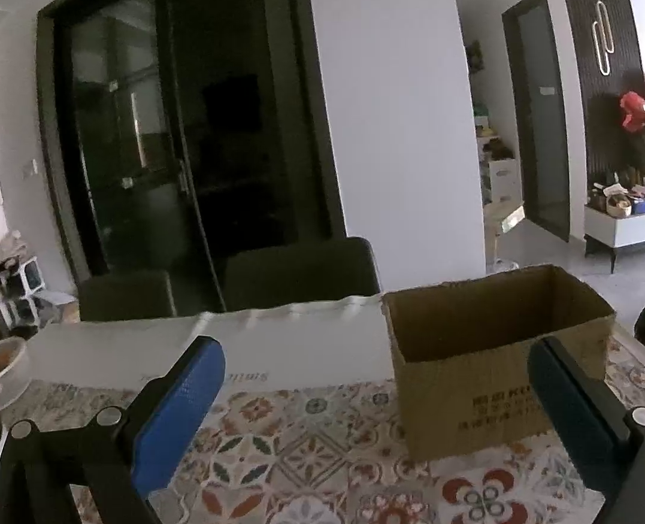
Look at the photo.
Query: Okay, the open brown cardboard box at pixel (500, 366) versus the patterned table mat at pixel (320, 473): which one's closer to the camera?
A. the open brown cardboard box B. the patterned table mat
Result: A
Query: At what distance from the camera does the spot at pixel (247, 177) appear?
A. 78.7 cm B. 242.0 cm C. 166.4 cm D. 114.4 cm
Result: C
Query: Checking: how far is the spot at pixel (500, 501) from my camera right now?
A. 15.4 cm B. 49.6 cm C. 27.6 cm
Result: C
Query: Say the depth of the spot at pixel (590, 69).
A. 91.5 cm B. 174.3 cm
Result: B
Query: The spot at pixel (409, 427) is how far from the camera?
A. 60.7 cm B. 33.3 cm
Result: B
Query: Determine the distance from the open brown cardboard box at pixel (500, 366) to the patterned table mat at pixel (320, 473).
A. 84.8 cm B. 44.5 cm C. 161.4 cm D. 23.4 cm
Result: D
